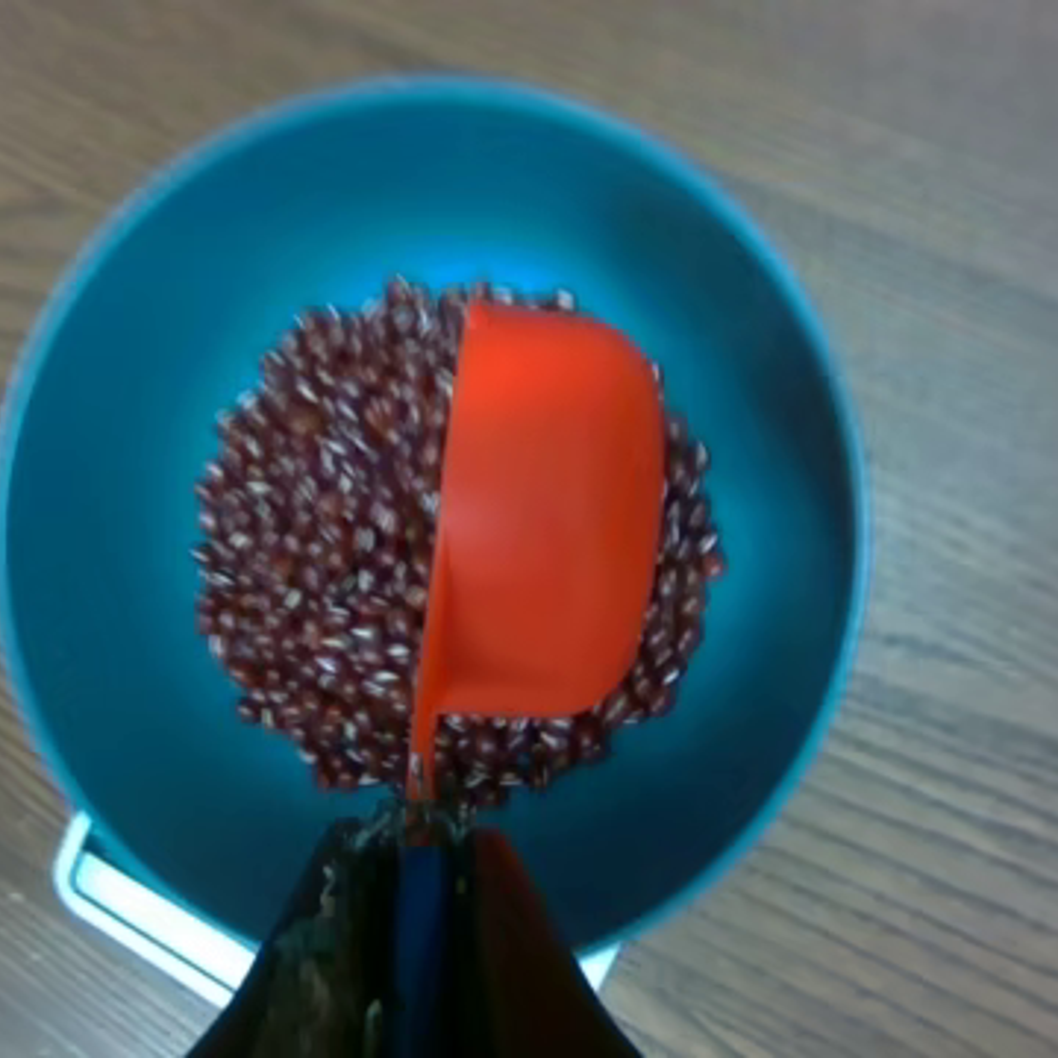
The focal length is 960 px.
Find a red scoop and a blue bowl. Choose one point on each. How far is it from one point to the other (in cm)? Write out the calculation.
Red scoop: at (539, 515), depth ≈ 12.1 cm
Blue bowl: at (101, 442), depth ≈ 21.5 cm
Gap across the image ≈ 9.1 cm
Depth gap = 21.5 - 12.1 = 9.4 cm
Total distance = √(gap across the image² + depth gap²) = √(9.1² + 9.4²) = 13.1 cm
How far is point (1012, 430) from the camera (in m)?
0.248
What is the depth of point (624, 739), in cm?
22.1
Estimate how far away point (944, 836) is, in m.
0.246
